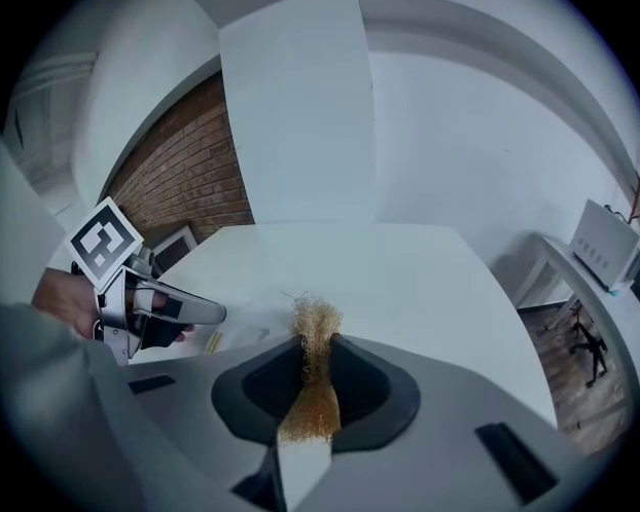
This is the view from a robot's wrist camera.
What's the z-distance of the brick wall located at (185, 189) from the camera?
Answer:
72.1 centimeters
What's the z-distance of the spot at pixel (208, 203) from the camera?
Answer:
74.6 centimeters
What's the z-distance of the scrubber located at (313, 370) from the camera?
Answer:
9.2 centimeters
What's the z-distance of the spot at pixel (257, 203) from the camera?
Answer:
48.4 centimeters
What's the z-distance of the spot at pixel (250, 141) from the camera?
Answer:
37.0 centimeters
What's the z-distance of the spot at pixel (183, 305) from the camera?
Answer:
12.9 centimeters
